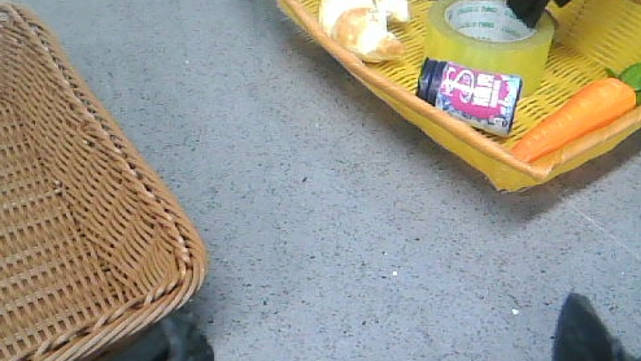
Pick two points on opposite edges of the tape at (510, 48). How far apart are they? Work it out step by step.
True size ≈ 10.8 cm
Edge pixels: (430, 11), (545, 59)
Size in pixels = sqrt((545 - 430)^2 + (59 - 11)^2) = 125 px
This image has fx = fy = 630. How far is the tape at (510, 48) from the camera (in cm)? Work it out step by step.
Depth = focal length * true size / size in pixels = 630 * 10.8 / 125 = 54.4 cm
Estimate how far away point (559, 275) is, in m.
0.426
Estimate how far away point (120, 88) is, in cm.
53.4
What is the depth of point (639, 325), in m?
0.401
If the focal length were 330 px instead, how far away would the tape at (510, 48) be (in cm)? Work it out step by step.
Depth = focal length * true size / size in pixels = 330 * 10.8 / 125 = 28.5 cm
